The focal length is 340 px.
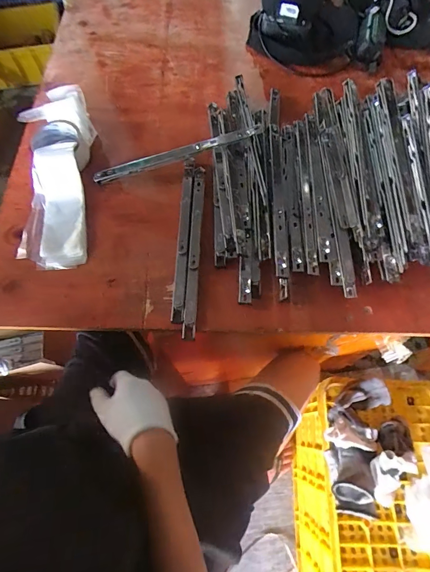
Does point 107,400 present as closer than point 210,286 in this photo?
Yes

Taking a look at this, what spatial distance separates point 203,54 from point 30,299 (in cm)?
61.5

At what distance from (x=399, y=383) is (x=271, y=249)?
55.6 centimetres

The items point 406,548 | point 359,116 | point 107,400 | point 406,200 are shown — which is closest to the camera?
point 107,400

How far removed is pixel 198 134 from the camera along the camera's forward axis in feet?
2.29

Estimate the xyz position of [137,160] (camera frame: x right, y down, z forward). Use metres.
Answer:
(-0.134, -0.217, 0.582)

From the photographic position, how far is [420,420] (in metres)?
0.78

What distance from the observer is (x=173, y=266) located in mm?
548

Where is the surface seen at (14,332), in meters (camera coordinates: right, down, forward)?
(-0.445, 0.102, 0.744)

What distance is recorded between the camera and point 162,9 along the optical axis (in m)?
0.76

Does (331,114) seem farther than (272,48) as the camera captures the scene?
No

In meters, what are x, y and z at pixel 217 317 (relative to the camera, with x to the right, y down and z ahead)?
(0.004, 0.046, 0.497)

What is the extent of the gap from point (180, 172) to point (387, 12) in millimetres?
567

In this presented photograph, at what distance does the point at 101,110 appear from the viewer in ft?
2.25

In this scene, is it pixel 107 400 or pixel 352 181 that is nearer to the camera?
pixel 107 400

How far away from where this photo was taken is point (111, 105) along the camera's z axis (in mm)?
672

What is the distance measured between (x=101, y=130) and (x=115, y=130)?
0.03 m

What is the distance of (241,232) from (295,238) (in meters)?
0.10

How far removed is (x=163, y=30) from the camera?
2.642 feet

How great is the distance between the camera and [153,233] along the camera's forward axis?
1.867 feet

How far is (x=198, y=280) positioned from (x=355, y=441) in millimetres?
497

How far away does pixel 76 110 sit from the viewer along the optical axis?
60.7 cm

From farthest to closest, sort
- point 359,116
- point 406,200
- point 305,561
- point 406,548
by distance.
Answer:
point 305,561 > point 406,548 > point 359,116 > point 406,200
